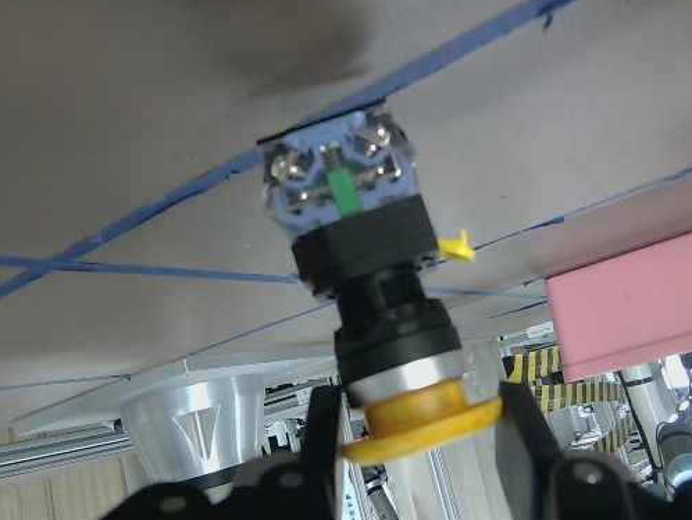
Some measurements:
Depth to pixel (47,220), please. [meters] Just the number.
0.209

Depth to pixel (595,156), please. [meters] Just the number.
0.286

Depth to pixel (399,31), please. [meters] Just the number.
0.151

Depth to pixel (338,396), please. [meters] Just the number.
0.142

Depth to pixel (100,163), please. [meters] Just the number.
0.180

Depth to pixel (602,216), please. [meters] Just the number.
0.413

